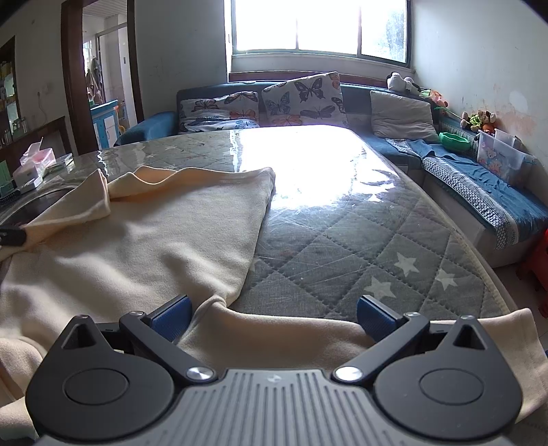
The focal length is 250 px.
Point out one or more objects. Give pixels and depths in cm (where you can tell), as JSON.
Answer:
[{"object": "tabletop", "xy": [359, 239], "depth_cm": 21.0}, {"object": "cream garment", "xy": [144, 247], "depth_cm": 19.8}, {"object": "green bowl", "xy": [453, 141], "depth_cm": 146.1}, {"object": "blue sofa", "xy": [154, 125], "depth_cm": 134.5}, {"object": "plastic box", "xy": [500, 157]}, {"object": "grey cushion", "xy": [400, 116], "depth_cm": 174.5}]

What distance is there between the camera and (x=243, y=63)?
2.179m

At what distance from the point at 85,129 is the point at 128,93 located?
208.2 centimetres

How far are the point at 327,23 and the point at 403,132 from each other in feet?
5.336

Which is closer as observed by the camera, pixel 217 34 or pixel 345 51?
pixel 217 34

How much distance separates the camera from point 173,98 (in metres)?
1.796

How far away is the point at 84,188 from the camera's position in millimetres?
232

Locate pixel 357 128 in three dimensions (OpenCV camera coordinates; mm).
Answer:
(658, -877, 1843)

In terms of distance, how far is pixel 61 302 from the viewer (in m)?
0.143

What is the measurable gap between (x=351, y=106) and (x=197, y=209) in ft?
6.637

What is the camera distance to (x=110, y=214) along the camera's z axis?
23.9 centimetres

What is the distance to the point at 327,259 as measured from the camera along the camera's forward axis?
19.1cm

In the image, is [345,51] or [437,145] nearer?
[437,145]

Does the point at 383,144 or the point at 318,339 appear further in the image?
the point at 383,144

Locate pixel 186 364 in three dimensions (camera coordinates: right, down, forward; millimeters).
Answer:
(-25, 35, 62)

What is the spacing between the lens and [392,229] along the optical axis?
22.1cm

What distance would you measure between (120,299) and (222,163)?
0.861 ft

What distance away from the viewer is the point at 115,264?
18.1 cm
